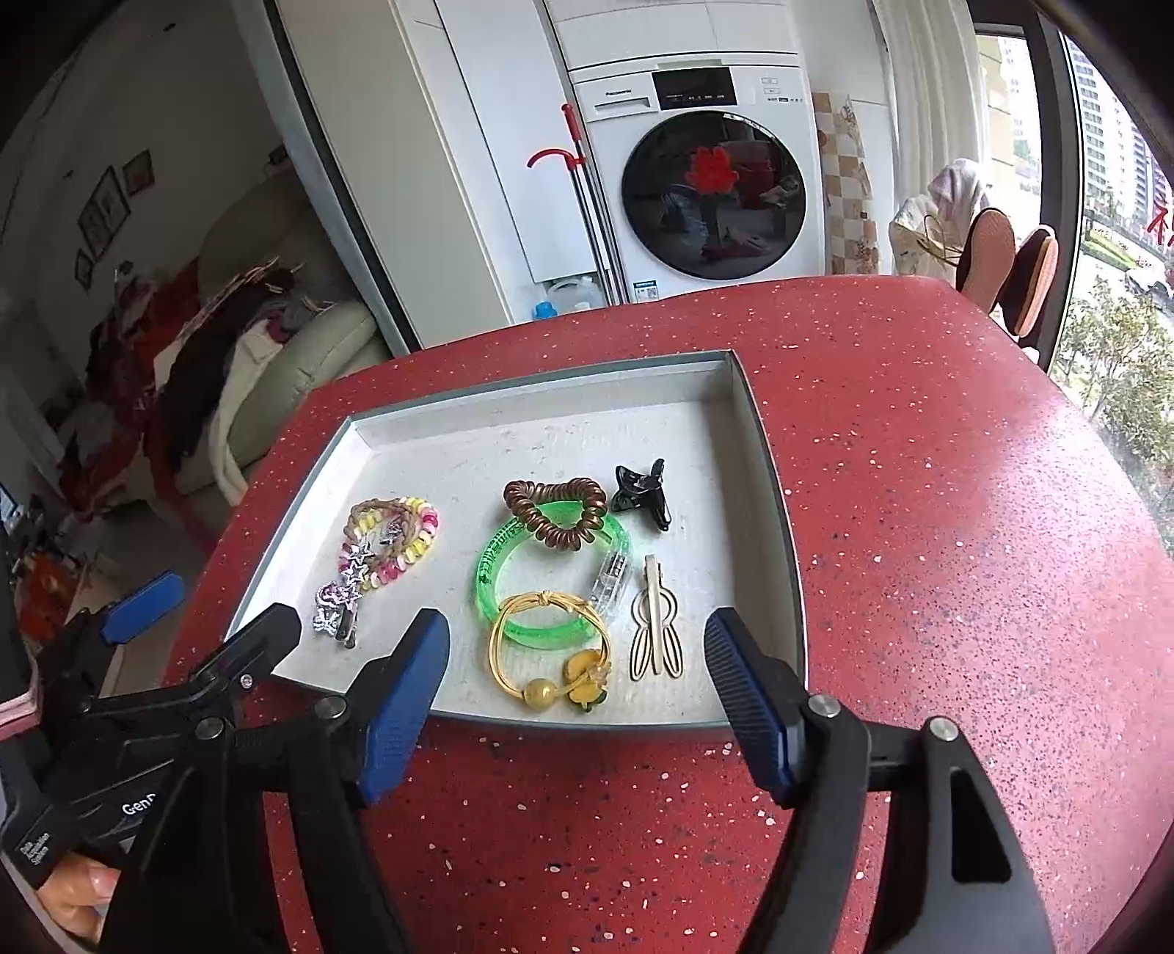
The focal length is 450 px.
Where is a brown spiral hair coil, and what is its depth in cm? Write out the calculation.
Position in the image: (523, 494)
Opposite edges: (515, 517), (606, 511)
Apparent span = √((606 − 515)² + (517 − 511)²) = 91 px
Actual span ≈ 4.5 cm
Distance from the camera = focal length × actual span ÷ apparent span = 450 × 4.5 ÷ 91 = 22.3 cm
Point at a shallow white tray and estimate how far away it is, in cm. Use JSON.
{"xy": [454, 448], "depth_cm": 31.0}
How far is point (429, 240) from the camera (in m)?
0.86
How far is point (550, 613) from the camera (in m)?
0.20
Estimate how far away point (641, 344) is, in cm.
34.7
